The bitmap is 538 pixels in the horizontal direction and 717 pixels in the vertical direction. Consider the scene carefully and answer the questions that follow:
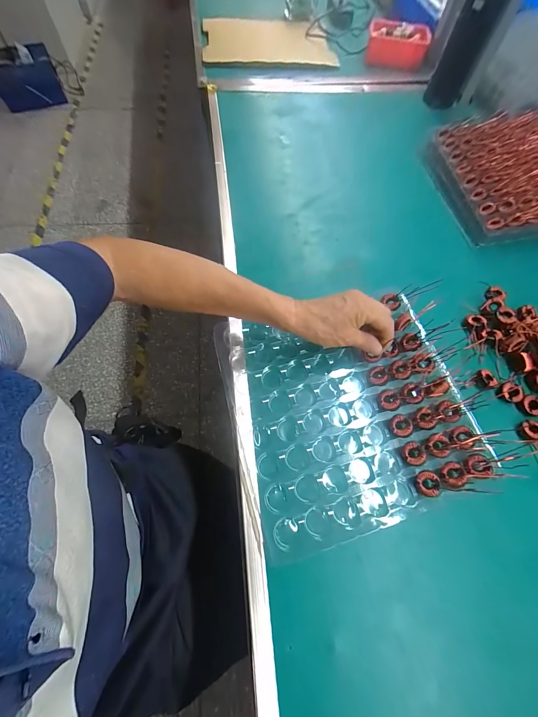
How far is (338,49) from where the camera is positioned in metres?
0.791

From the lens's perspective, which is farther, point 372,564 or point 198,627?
point 198,627

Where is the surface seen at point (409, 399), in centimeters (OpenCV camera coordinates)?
(17.9, 5.2, 36.7)

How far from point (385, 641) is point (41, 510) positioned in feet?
1.093

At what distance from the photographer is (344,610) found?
289 mm

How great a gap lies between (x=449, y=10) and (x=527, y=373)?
35.32 inches

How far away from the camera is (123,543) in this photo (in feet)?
0.981

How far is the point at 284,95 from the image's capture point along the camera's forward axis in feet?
2.223

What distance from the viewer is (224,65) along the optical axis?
2.250 feet

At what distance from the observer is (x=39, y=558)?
0.614ft

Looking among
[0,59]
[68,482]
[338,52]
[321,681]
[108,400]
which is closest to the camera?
[68,482]

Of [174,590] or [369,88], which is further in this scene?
[369,88]

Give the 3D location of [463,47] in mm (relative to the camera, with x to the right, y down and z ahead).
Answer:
(415, -663, 614)

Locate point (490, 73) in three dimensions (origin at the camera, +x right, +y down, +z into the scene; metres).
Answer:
(0.490, -0.632, 0.638)

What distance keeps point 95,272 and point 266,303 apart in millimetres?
174

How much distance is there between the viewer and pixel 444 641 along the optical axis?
28.7cm

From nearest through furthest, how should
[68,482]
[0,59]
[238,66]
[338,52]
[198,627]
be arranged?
[68,482] < [198,627] < [238,66] < [338,52] < [0,59]

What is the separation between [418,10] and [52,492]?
4.719ft

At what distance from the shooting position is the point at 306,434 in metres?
0.344

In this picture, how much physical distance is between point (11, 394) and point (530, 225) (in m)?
0.714

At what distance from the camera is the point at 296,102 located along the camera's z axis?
26.37 inches

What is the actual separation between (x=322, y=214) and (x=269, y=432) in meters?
0.399
